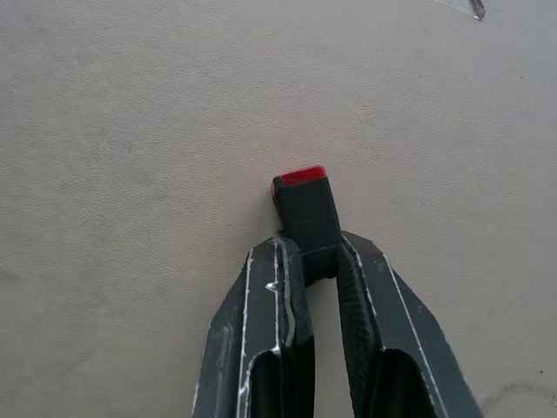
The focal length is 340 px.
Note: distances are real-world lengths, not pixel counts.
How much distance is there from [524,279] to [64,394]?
0.485 feet

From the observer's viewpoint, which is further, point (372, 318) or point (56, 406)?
point (56, 406)

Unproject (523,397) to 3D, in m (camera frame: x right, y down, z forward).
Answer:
(0.083, 0.062, 0.113)

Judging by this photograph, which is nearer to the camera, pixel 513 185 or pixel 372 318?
pixel 372 318

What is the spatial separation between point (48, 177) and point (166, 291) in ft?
0.154

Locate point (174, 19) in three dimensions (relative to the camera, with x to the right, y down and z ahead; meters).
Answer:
(-0.032, -0.062, 0.109)

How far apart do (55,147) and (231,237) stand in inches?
2.27

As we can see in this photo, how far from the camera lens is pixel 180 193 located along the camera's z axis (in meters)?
0.102

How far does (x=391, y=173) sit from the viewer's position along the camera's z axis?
11.6 centimetres

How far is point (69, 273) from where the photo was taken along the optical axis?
0.307 ft

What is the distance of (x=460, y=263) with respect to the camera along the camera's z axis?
116 millimetres

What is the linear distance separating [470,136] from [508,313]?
0.064 m

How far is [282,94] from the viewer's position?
11.2cm

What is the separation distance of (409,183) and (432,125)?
24 millimetres

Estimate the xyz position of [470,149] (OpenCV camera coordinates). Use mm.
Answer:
(71, -22, 123)

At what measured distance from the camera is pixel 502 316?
4.55 inches

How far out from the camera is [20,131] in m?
0.097

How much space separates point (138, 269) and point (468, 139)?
0.120 metres

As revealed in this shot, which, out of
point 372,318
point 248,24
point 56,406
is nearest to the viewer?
point 372,318

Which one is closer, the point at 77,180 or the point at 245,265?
the point at 245,265

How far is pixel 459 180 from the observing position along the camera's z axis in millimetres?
120

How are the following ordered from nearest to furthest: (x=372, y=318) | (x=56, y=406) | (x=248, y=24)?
1. (x=372, y=318)
2. (x=56, y=406)
3. (x=248, y=24)

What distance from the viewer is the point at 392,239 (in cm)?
11.4
